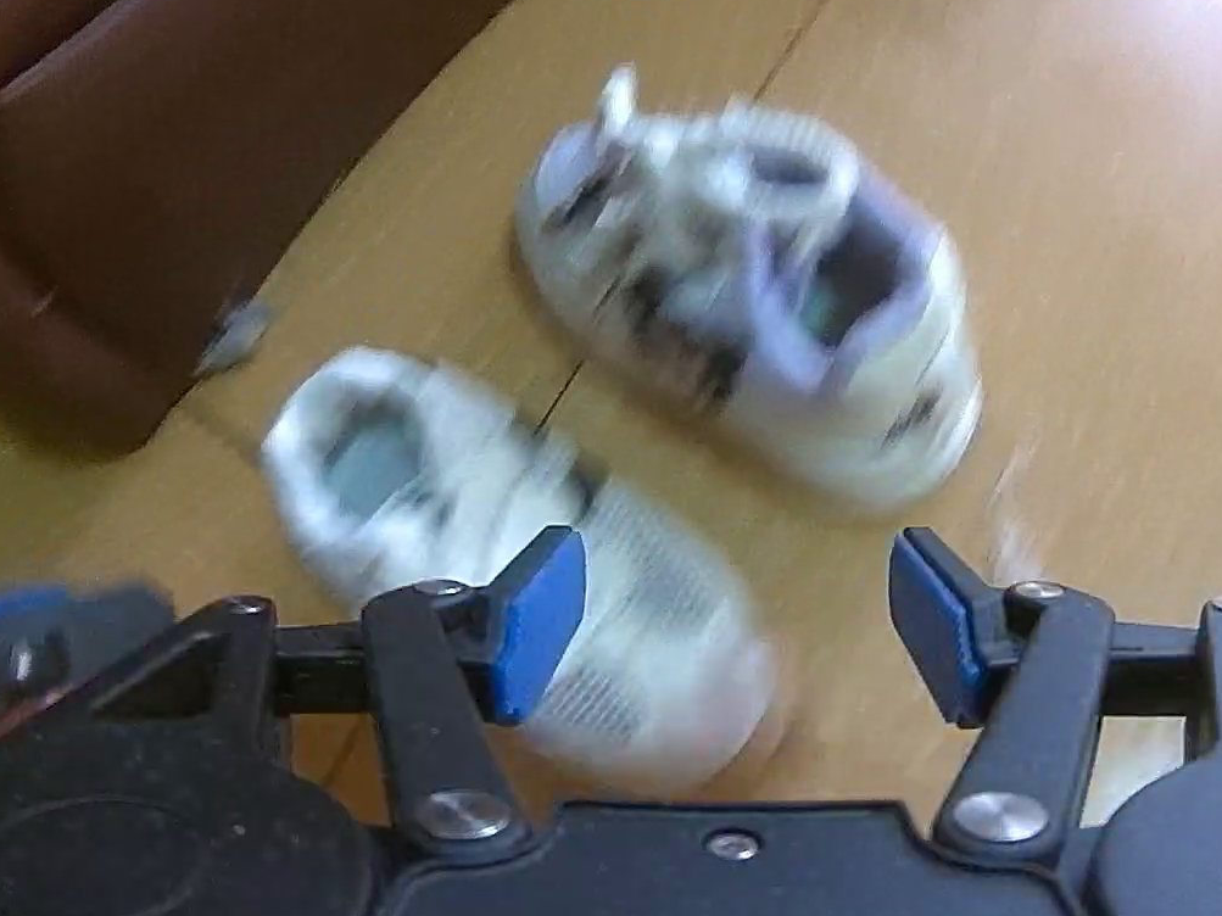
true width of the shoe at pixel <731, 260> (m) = 0.084
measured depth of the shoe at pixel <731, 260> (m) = 0.228
